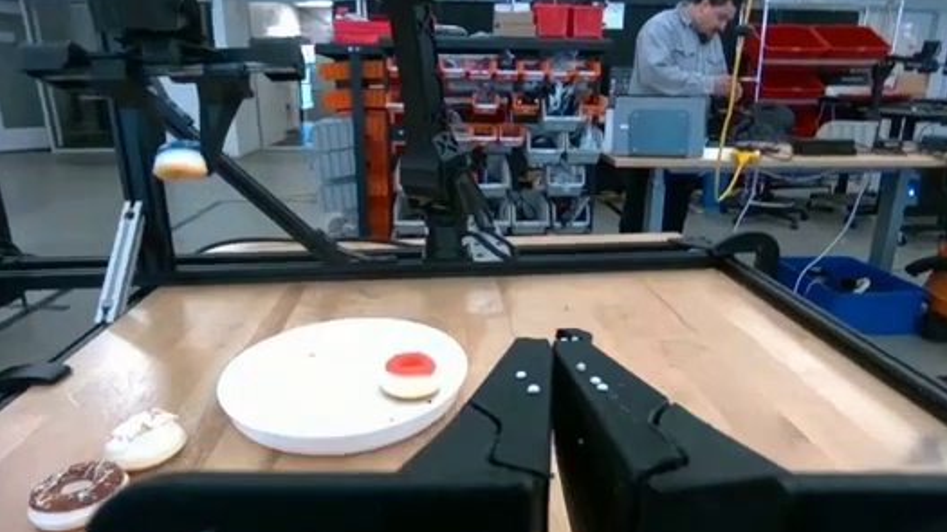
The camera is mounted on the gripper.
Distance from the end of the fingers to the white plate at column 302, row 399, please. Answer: 38.3 cm.
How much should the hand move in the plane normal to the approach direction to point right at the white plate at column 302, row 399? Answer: Left by 15.7 cm, then down by 20.7 cm.
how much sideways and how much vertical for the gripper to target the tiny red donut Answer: Left by 7.7 cm, then down by 19.5 cm.
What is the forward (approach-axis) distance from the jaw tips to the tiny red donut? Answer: 31.2 cm.
